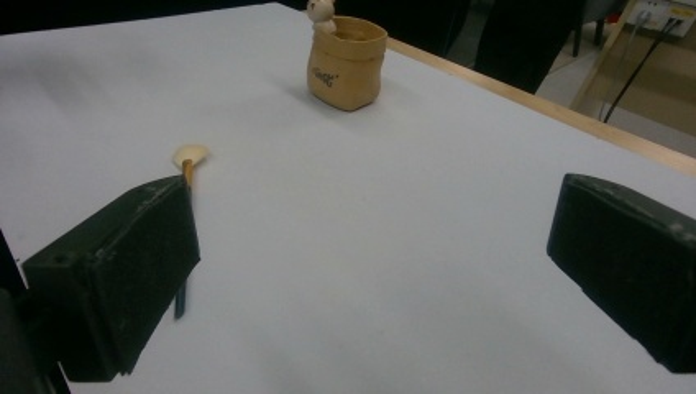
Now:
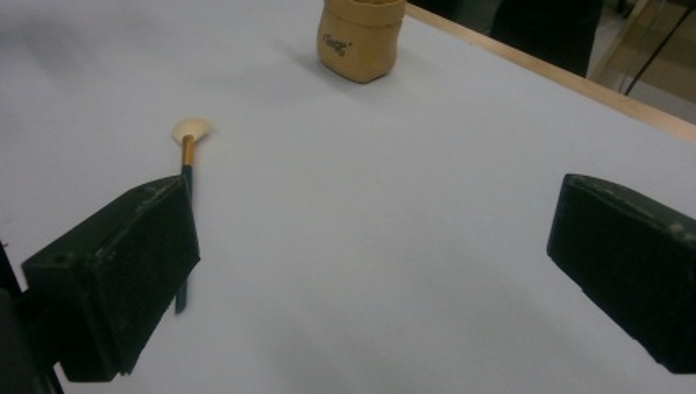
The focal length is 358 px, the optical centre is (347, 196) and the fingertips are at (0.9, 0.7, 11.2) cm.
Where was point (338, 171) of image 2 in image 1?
[327, 190]
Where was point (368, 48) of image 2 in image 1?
[354, 79]
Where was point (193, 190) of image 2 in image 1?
[192, 209]
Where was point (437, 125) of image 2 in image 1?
[419, 148]
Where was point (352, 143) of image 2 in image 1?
[339, 165]
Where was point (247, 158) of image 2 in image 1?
[242, 180]
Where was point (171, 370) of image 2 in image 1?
[170, 371]
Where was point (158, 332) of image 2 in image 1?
[158, 332]
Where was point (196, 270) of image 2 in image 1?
[195, 273]
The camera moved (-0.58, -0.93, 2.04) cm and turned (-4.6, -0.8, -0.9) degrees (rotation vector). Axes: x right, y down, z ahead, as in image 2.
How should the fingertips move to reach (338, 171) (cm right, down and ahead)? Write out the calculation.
Match in image 1: (327, 190)
Lens distortion: small
With the camera's turn undone = (327, 190) rotated by (4.6, 0.8, 0.9) degrees = (332, 161)
Parallax in y = 161 − 171 = -10 px
Pixels from centre = 161 − 196 = -35 px
Depth = (focal length × move down − pixels from centre × move ahead) ÷ parallax = (358 × (-0.93) − (-35) × 2.04) ÷ (-10) = (-332.94 − (-71.4)) ÷ (-10) = -261.54 ÷ (-10) = 26.2 cm
Right of the camera = (x − centre x) × depth ÷ focal length = (338 − 347) × 26.2 ÷ 358 = -0.7 cm
Down from the camera = (y − centre y) × depth ÷ focal length = (171 − 196) × 26.2 ÷ 358 = -1.8 cm
Offset = (right, down, depth) − fingertips = (-0.7, -1.8, 26.2) − (0.9, 0.7, 11.2) = (-1.6, -2.5, 15.0) cm
Between the fingers? no
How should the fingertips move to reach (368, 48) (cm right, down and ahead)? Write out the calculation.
Match in image 1: (354, 79)
Lens distortion: small
With the camera's turn undone = (354, 79) rotated by (4.6, 0.8, 0.9) degrees = (361, 46)
Parallax in x = 361 − 368 = -7 px, too small to triangulate
Depth by eye ≈ 33.8 cm
Right of the camera = (x − centre x) × depth ÷ focal length = (368 − 347) × 33.8 ÷ 358 = 2.0 cm
Down from the camera = (y − centre y) × depth ÷ focal length = (48 − 196) × 33.8 ÷ 358 = -14.0 cm
Offset = (right, down, depth) − fingertips = (2.0, -14.0, 33.8) − (0.9, 0.7, 11.2) = (1.1, -14.7, 22.6) cm
Between the fingers? no
